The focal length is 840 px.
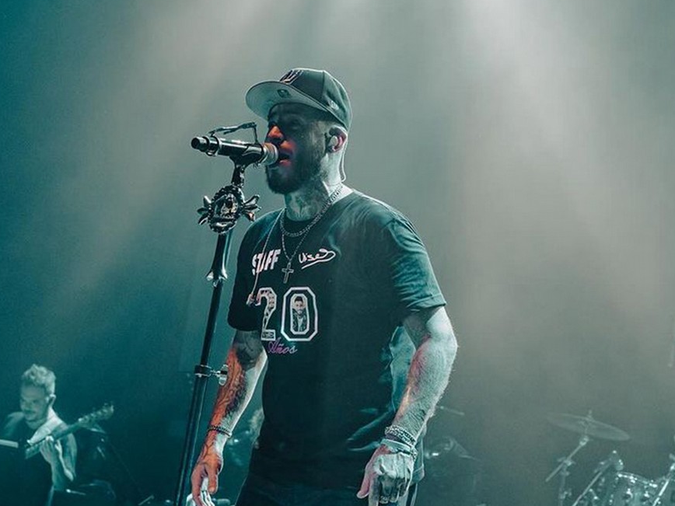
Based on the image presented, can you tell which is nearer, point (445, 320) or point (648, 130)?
point (445, 320)

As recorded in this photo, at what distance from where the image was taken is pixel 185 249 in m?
7.76

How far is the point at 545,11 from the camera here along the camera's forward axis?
7.36 meters

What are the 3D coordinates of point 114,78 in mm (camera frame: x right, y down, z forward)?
(-1954, -1528, 7280)

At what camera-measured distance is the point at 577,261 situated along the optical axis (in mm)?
8229

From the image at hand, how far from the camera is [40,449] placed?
19.2 feet

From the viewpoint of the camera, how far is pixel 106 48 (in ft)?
23.6

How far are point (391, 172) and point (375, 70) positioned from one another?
992 mm

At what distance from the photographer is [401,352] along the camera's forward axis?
98.7 inches

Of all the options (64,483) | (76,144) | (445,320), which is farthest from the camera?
(76,144)

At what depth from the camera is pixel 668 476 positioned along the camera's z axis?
675 cm

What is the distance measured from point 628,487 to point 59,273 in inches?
200

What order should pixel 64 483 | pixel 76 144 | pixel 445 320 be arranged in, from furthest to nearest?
pixel 76 144
pixel 64 483
pixel 445 320

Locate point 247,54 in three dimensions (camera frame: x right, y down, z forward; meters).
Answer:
(-0.81, -1.80, 7.56)

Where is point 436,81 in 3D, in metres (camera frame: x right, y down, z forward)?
(0.92, -1.61, 7.95)

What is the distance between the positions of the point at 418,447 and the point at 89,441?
179 inches

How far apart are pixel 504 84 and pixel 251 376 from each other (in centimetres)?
566

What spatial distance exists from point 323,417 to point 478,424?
6.41 m

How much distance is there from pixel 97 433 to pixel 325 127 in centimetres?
434

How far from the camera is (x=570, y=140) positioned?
781 cm

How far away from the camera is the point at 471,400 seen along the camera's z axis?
8.46 m

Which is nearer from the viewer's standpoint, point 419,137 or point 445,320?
point 445,320

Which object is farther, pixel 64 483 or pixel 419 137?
pixel 419 137
